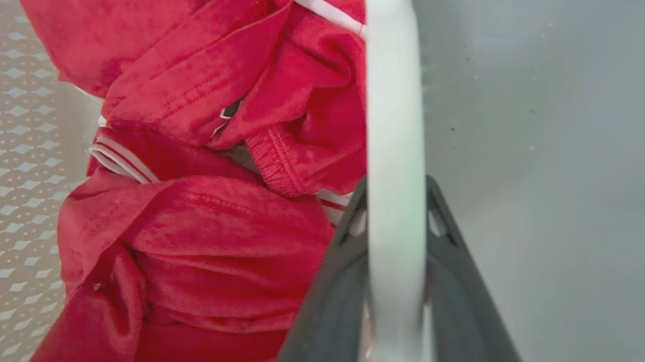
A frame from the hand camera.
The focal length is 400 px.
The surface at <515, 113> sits 22.0 cm from the camera.
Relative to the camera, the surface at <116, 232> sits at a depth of 20.4 cm.
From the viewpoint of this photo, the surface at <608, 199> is 20.1 cm away.
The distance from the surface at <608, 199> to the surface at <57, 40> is 31.1 cm.
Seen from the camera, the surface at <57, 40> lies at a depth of 22.6 cm.
